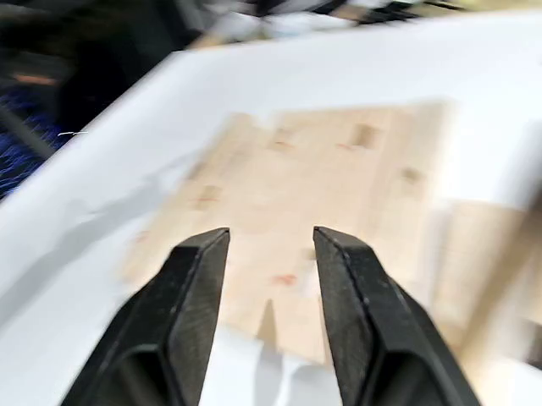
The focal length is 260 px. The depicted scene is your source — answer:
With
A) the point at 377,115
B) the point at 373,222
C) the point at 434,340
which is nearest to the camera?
the point at 434,340

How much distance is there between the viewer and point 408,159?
0.706ft

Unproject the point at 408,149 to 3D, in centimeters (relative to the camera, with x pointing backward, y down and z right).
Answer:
(-22.2, -5.9, 11.9)

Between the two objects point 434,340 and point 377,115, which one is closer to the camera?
point 434,340

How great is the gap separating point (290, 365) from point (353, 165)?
16.9 cm

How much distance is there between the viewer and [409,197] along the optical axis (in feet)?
0.630

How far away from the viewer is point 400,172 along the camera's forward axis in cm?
20.9

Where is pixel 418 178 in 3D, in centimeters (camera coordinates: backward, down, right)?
(-20.0, -3.1, 11.5)

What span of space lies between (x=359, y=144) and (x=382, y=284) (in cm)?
21.0

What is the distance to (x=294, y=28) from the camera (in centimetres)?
48.5

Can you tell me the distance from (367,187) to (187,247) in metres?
0.175

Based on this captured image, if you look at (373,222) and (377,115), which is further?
(377,115)

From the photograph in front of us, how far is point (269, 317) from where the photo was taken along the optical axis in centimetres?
18.9

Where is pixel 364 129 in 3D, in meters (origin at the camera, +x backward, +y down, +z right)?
(-0.253, -0.087, 0.092)

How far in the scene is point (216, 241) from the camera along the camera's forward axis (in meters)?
0.083

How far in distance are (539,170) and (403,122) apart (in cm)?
11.0

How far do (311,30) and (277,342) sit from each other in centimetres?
52.1

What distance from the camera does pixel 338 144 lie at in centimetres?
25.4

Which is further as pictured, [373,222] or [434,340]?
[373,222]

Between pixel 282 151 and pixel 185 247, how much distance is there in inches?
8.74

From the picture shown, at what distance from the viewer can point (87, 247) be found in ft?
1.095

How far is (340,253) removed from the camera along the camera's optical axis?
71mm

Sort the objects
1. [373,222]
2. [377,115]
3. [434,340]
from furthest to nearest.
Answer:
[377,115], [373,222], [434,340]
